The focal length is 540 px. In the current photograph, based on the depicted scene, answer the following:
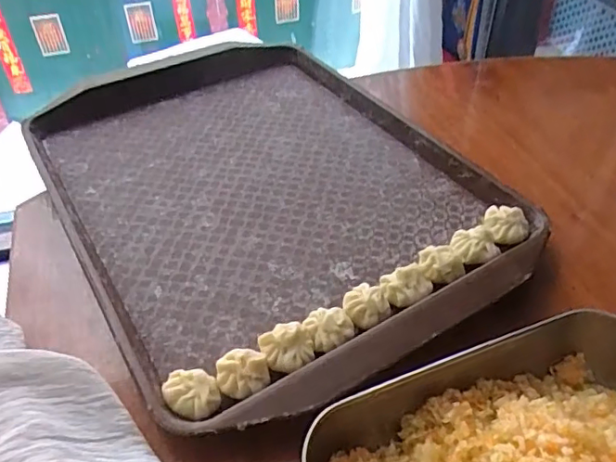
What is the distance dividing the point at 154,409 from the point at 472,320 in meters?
0.186

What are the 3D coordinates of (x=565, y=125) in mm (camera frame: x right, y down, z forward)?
(236, -96, 496)

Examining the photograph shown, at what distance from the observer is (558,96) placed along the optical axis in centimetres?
52.8

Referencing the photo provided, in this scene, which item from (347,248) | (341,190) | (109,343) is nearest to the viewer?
(109,343)

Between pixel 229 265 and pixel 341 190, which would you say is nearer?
pixel 229 265

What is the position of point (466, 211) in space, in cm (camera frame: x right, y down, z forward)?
(12.4, -1.5, 42.6)

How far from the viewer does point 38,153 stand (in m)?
0.465

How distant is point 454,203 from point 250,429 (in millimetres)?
247

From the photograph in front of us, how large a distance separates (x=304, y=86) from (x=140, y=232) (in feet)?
0.868

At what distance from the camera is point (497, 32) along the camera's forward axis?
1.327m

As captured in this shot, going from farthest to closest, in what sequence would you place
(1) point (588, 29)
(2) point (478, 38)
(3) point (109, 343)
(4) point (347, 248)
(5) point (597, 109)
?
(2) point (478, 38) → (1) point (588, 29) → (5) point (597, 109) → (4) point (347, 248) → (3) point (109, 343)

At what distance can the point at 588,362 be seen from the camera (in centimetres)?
30.2

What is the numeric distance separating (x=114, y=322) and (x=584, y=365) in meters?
0.277

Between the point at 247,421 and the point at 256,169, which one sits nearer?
the point at 247,421

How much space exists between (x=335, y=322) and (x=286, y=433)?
0.246ft

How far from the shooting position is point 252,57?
618mm

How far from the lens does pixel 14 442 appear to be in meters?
0.228

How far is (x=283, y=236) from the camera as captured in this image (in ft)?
1.343

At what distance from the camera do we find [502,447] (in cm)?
23.5

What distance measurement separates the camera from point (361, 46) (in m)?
1.574

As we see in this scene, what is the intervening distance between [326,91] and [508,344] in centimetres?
36.2

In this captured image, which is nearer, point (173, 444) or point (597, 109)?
point (173, 444)

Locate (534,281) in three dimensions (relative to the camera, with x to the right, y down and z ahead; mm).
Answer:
(143, 32, 342)
